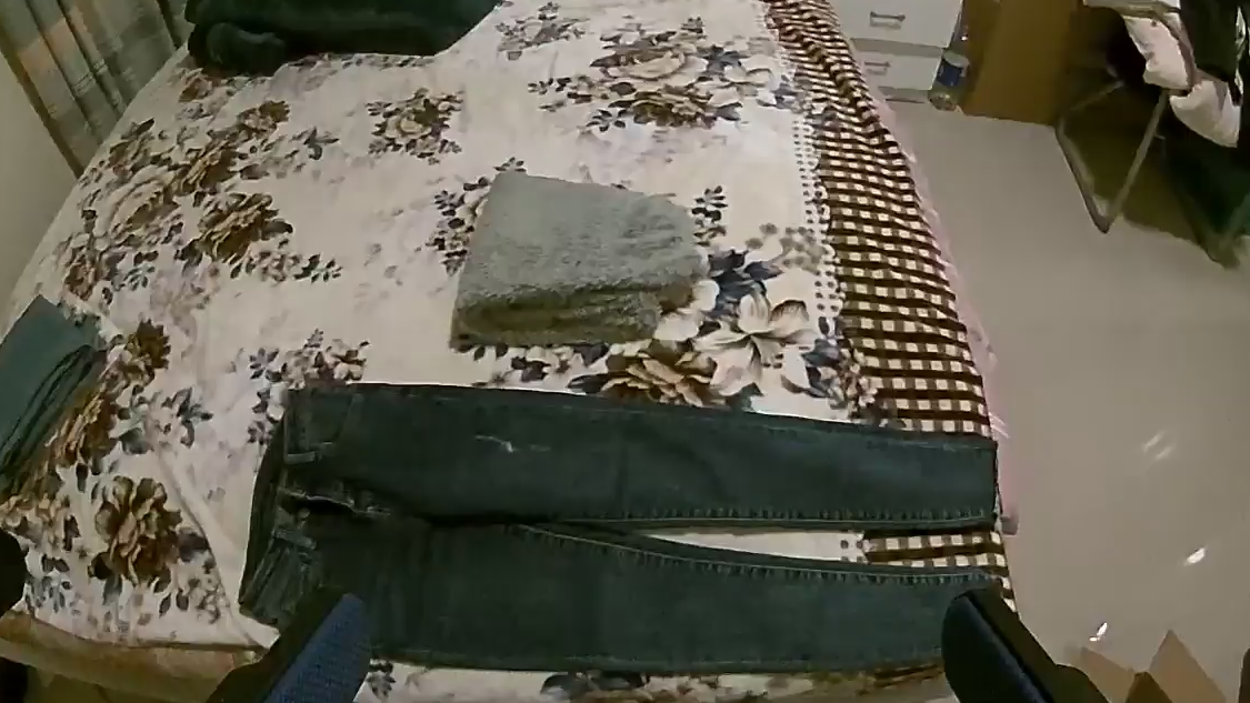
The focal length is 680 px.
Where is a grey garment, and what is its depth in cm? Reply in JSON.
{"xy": [565, 260], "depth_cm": 79.6}
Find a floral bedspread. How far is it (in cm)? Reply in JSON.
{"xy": [257, 240], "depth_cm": 95.1}
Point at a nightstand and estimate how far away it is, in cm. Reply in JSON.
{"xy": [898, 19], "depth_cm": 166.3}
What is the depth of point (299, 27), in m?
1.178
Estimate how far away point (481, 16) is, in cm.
132.2
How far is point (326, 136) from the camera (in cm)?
109.1
